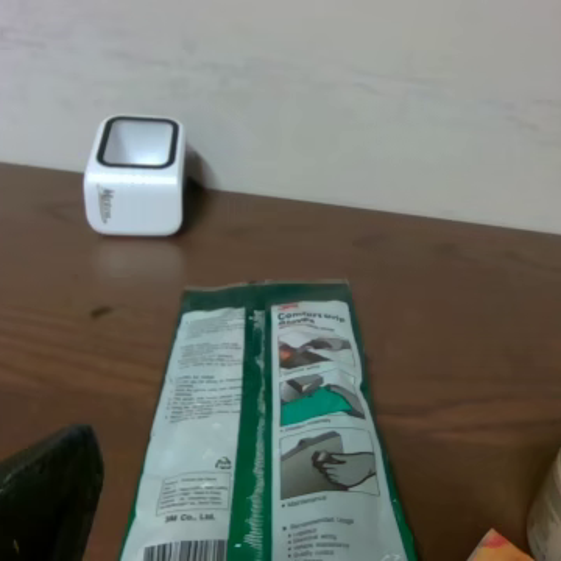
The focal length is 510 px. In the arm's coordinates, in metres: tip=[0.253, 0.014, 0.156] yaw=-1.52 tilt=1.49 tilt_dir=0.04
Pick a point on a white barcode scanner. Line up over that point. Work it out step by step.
White barcode scanner: pixel (131, 181)
Where the gripper would land: below the image
Gap right in the image ≈ -0.195 m
Gap up in the image ≈ 0.389 m
Image right, in the arm's axes = (cos(yaw), sin(yaw)) = (cos(-1.52), sin(-1.52)) = (0.051, -0.999)
Image up, in the arm's axes = (-sin(yaw), cos(yaw)) = (0.999, 0.051)
Move = gap right × image right + gap up × image up = -0.195 × (0.051, -0.999) + 0.389 × (0.999, 0.051) = (0.379, 0.215) m
Target = tip + move = (0.253, 0.014) + (0.379, 0.215) = (0.632, 0.229) m
Distance to move = √(0.379² + 0.215²) = 0.436 m
Lined up already (within 0.02 m)? 0.436 ≥ 0.02, so no
